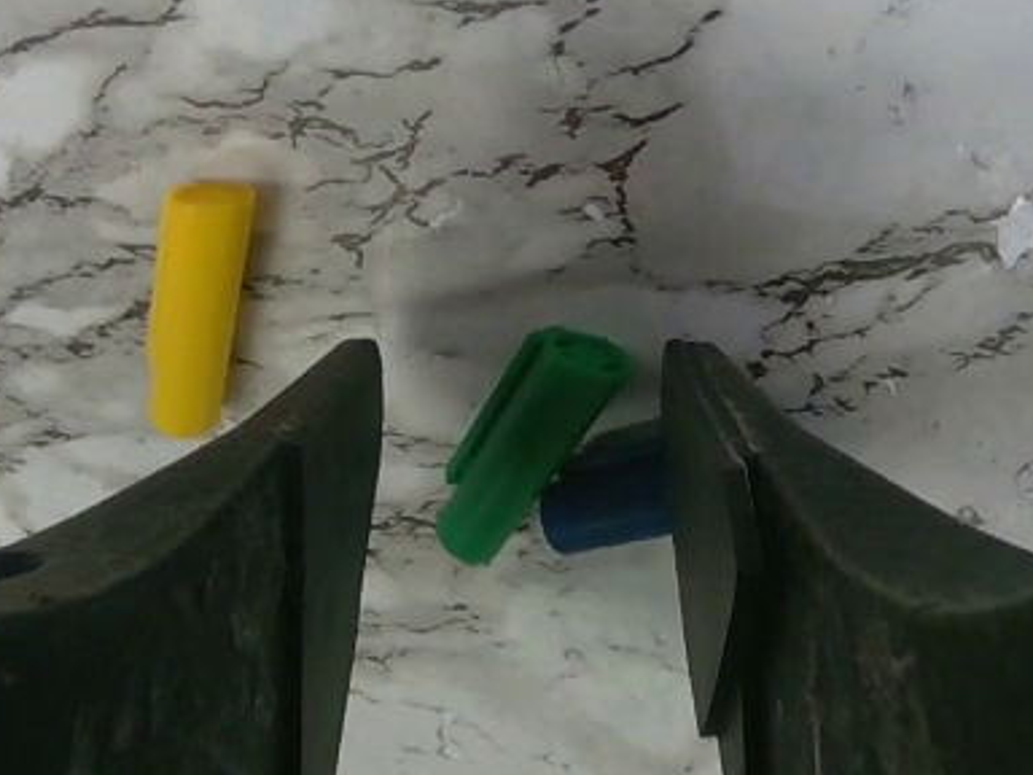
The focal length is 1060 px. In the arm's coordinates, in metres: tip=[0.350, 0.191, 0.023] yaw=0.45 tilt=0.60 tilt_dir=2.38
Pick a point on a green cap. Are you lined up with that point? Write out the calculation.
Green cap: at (560, 375)
Where the gripper would land if it went straight down: (521, 360)
Gap right in the image: about 0.006 m
Gap up in the image: about -0.001 m
Image right, in the arm's axes = (cos(yaw), sin(yaw)) = (cos(0.45), sin(0.45)) = (0.900, 0.435)
Image up, in the arm's axes = (-sin(yaw), cos(yaw)) = (-0.435, 0.900)
Move = gap right * image right + gap up * image up = 0.006 * (0.900, 0.435) + (-0.001) * (-0.435, 0.900) = (0.006, 0.002) m
Target = tip + move = (0.350, 0.191) + (0.006, 0.002) = (0.356, 0.193) m
Length of the move = sqrt(0.006^2 + 0.002^2) = 0.006 m
Lined up (within 0.02 m)? 0.006 < 0.02, so yes
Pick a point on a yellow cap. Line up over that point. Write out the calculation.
Yellow cap: at (208, 213)
Where the gripper would land if it went straight down: (521, 360)
Gap right in the image: about -0.045 m
Gap up in the image: about 0.020 m
Image right, in the arm's axes = (cos(yaw), sin(yaw)) = (cos(0.45), sin(0.45)) = (0.900, 0.435)
Image up, in the arm's axes = (-sin(yaw), cos(yaw)) = (-0.435, 0.900)
Move = gap right * image right + gap up * image up = -0.045 * (0.900, 0.435) + 0.020 * (-0.435, 0.900) = (-0.049, -0.002) m
Target = tip + move = (0.350, 0.191) + (-0.049, -0.002) = (0.301, 0.189) m
Length of the move = sqrt((-0.049)^2 + (-0.002)^2) = 0.049 m
Already lined up (within 0.02 m)? 0.049 >= 0.02, so no
